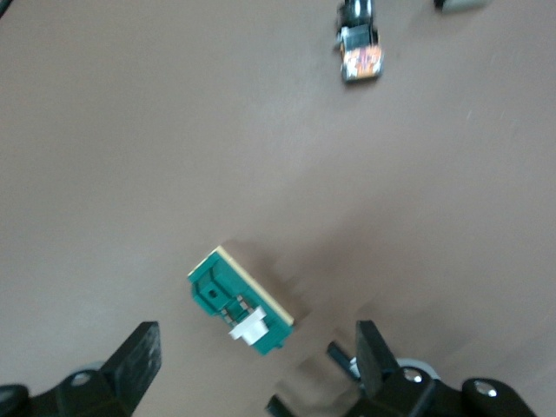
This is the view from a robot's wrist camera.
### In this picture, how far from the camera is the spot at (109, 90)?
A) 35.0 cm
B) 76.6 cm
A) 35.0 cm

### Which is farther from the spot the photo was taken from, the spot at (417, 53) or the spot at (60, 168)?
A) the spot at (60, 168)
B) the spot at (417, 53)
A) the spot at (60, 168)

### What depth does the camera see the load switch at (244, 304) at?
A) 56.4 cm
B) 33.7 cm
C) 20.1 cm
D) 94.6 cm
B) 33.7 cm

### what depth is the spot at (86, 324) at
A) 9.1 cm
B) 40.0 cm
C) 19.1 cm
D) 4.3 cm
B) 40.0 cm

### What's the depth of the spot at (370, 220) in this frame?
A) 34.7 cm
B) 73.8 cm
A) 34.7 cm

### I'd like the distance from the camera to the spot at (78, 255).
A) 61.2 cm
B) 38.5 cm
B) 38.5 cm

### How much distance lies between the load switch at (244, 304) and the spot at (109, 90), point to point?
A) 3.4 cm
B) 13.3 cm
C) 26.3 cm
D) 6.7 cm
C) 26.3 cm

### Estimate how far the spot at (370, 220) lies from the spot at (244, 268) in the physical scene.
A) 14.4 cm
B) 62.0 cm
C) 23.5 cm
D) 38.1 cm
A) 14.4 cm

